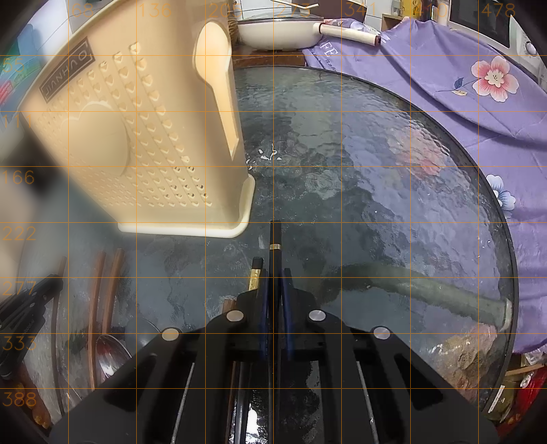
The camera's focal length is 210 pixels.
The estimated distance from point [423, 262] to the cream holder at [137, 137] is 19.9 cm.
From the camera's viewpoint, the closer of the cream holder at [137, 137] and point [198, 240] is the cream holder at [137, 137].
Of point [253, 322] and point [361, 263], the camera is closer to point [253, 322].
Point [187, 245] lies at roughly 15.5 cm from the camera.
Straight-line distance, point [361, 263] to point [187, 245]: 13.1 cm.
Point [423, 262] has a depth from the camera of 12.9 cm.
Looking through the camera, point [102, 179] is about 10.8 cm away.
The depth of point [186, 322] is 12.1 cm.
